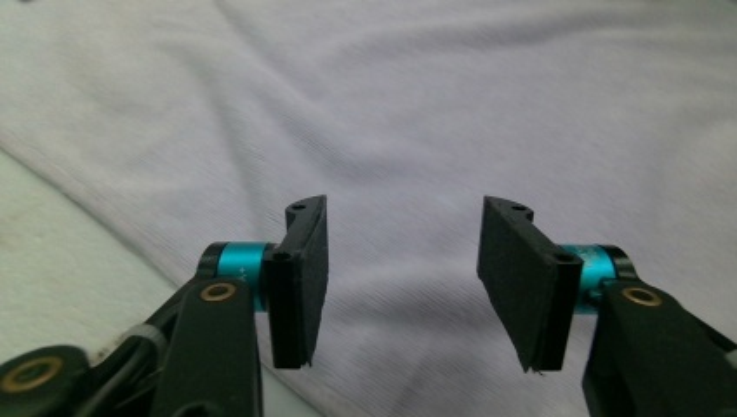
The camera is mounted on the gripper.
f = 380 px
What's the camera depth reading for point <179, 317>, in mm? Just the number. 62
Camera distance of point <299, 244>, in mm? Just the number. 77
Find the depth of point <272, 30>. [mm] Just the number. 215
